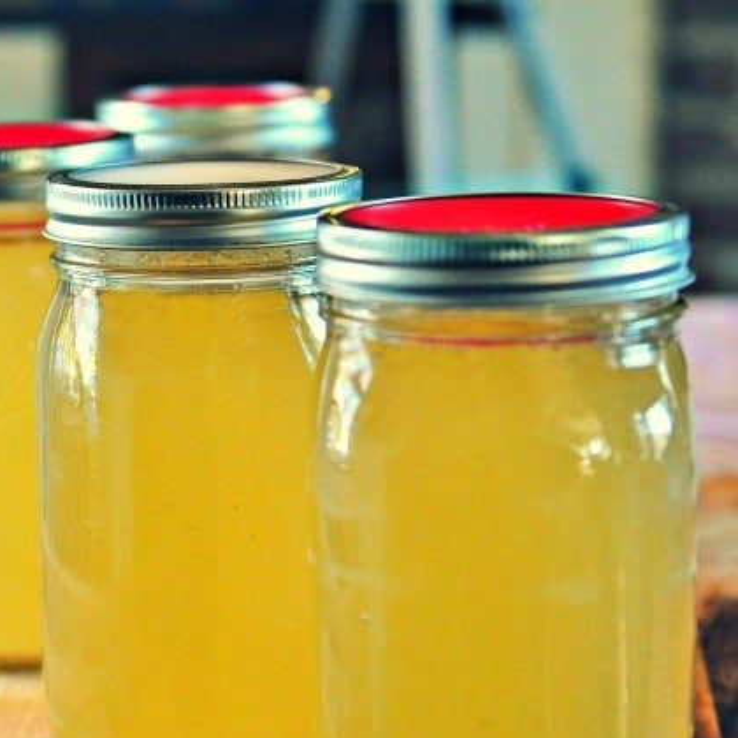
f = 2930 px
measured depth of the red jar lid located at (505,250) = 73.2 centimetres
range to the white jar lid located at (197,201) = 82.9 centimetres
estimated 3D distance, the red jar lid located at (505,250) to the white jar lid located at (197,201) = 12.6 centimetres
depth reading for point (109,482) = 86.6 centimetres
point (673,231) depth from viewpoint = 75.8 centimetres
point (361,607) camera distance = 77.7 centimetres
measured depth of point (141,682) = 87.3 centimetres
